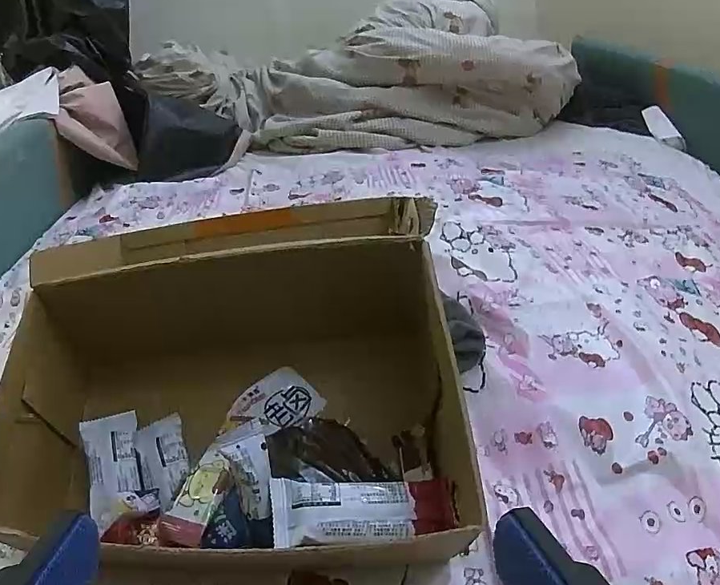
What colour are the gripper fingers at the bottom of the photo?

Dark blue

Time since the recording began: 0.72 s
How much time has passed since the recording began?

0.72 s have passed since the recording began.

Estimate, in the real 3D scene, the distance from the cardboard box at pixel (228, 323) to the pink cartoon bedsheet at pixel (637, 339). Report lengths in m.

About 0.362 m apart.

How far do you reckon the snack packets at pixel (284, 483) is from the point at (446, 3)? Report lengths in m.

Approximately 1.246 m.

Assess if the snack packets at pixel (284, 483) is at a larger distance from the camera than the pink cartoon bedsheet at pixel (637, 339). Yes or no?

No

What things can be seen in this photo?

An open box holding small packets, a patterned bedsheet, a bunched-up blanket, some dark bags and two gripper fingers are in view.

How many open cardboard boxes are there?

Just one

